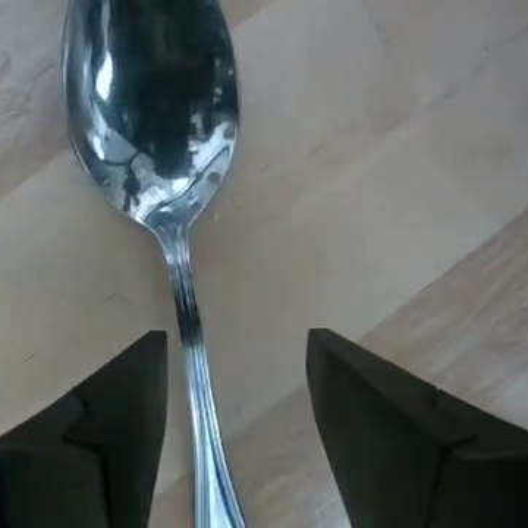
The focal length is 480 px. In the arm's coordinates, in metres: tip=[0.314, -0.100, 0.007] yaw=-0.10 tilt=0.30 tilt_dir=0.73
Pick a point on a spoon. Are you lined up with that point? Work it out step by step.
Spoon: at (154, 119)
Where the gripper would land: (225, 331)
Offset right in the image ≈ -0.019 m
Offset up in the image ≈ 0.052 m
Image right, in the arm's axes = (cos(yaw), sin(yaw)) = (cos(-0.10), sin(-0.10)) = (0.995, -0.100)
Image up, in the arm's axes = (-sin(yaw), cos(yaw)) = (0.100, 0.995)
Move = offset right × image right + offset up × image up = -0.019 × (0.995, -0.100) + 0.052 × (0.100, 0.995) = (-0.014, 0.054) m
Goal = tip + move = (0.314, -0.100) + (-0.014, 0.054) = (0.300, -0.046) m
Distance to move = √((-0.014)² + 0.054²) = 0.056 m
Lined up (within 0.02 m)? 0.056 ≥ 0.02, so no
